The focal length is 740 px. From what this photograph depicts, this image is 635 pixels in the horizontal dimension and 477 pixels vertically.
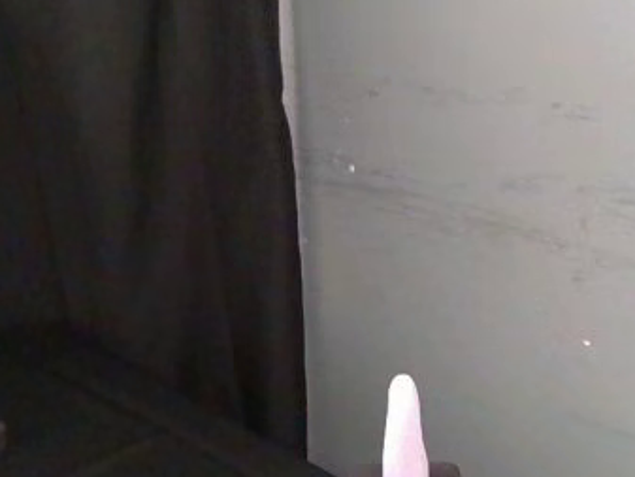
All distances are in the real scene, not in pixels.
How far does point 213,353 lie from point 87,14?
1.556 feet

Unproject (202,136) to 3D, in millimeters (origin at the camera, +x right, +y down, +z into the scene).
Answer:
(-144, -130, 944)

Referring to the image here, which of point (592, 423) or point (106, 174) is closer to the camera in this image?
point (592, 423)

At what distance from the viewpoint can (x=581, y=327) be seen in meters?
0.773

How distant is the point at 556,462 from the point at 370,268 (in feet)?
1.049

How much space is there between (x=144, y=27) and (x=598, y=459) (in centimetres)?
71.2

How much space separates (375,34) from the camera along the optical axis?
2.811 ft

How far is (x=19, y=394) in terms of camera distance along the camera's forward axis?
784 mm

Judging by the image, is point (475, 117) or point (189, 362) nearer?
point (475, 117)

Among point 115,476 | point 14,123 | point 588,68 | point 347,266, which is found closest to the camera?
point 115,476

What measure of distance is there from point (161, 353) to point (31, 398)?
0.259 m

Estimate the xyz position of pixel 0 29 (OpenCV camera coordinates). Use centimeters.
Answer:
(-34.5, -22.9, 81.4)

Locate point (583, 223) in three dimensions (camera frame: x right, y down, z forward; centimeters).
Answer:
(27.0, -1.6, 74.1)

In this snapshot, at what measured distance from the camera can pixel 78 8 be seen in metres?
0.844

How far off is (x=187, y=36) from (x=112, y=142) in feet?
0.516

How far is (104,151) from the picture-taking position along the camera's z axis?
91.0 centimetres

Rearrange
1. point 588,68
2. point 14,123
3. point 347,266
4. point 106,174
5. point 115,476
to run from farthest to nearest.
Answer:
point 347,266 → point 106,174 → point 14,123 → point 588,68 → point 115,476

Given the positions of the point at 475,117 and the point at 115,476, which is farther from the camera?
the point at 475,117

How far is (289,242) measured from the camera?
988mm

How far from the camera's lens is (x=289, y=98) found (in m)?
0.965

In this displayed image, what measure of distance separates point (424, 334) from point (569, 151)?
1.002ft

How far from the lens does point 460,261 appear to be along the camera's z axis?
0.856 m

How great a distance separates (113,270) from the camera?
0.963m
